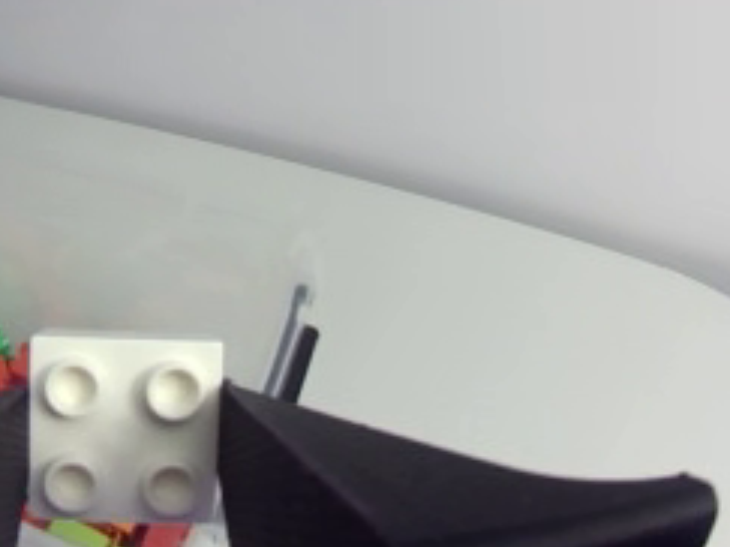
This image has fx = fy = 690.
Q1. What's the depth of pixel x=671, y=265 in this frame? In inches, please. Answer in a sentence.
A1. From where the picture was taken, pixel x=671, y=265 is about 25.6 inches away.

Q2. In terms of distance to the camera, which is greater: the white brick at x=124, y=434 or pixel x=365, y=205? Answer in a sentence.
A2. Between the white brick at x=124, y=434 and pixel x=365, y=205, the greater distance from the camera belongs to pixel x=365, y=205.

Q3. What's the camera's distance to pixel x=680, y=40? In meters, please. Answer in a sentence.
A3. The distance between the lens and pixel x=680, y=40 is 0.480 meters.

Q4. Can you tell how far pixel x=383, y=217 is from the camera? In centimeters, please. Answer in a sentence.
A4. Relative to the camera, pixel x=383, y=217 sits at a depth of 59.4 centimeters.

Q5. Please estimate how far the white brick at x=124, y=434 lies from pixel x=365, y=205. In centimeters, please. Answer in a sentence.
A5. Between the white brick at x=124, y=434 and pixel x=365, y=205, the distance is 50.9 centimeters.

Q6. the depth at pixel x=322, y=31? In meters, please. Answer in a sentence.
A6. The camera is separated from pixel x=322, y=31 by 0.531 meters.

